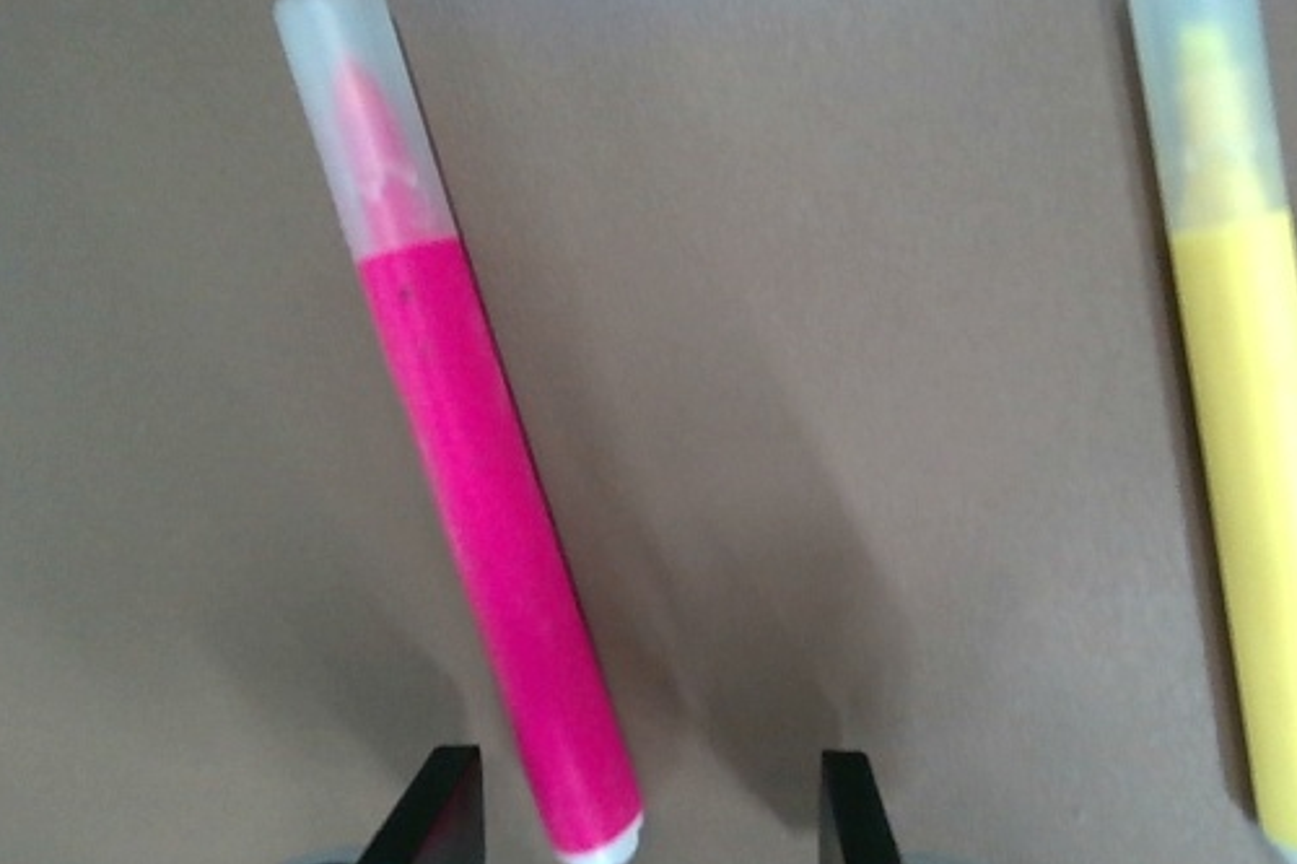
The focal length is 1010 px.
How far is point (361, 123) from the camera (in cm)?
13.8
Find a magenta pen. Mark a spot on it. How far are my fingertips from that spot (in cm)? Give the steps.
Where the fingertips would meet: at (658, 805), depth ≈ 16.4 cm
Magenta pen: at (341, 45), depth ≈ 13.9 cm
Forward = object depth - fingertip depth = 13.9 - 16.4 = -2.5 cm
Right of the fingertips ≈ -4.3 cm
Down from the fingertips ≈ -11.5 cm
Total distance = sqrt(forward^2 + right^2 + down^2) = sqrt((-2.5)^2 + (-4.3)^2 + (-11.5)^2) = 12.5 cm
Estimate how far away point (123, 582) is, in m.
0.162
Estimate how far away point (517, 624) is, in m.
0.145
